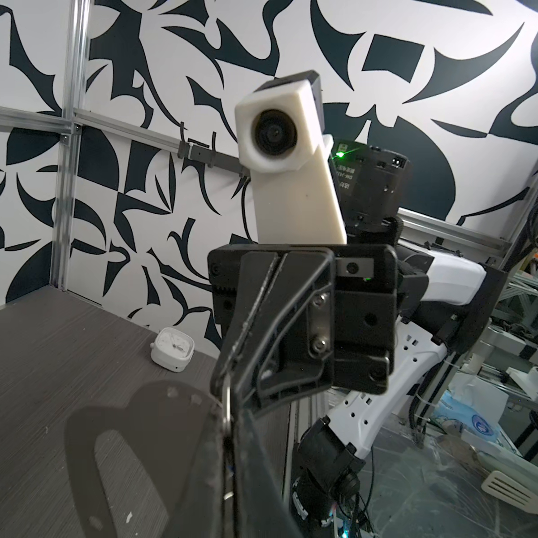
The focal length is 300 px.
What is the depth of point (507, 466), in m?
0.601
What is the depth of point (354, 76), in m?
0.610
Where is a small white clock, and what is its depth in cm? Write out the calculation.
Pixel: (172, 350)
Endpoints: (155, 340), (190, 358)
Span in the image = √((190 − 155)² + (358 − 340)²) = 39 px
Actual span ≈ 9.0 cm
Distance from the camera = focal length × actual span ÷ span in the image = 300 × 9.0 ÷ 39 = 69.2 cm
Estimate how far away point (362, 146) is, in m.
0.207
